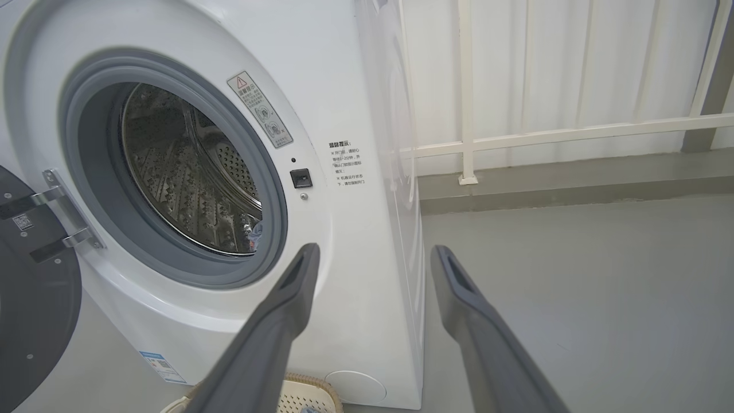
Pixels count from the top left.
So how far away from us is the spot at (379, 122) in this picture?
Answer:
26.7 cm
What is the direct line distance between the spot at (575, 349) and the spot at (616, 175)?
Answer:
66.6 cm
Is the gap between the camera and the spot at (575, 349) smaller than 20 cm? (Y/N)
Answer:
N
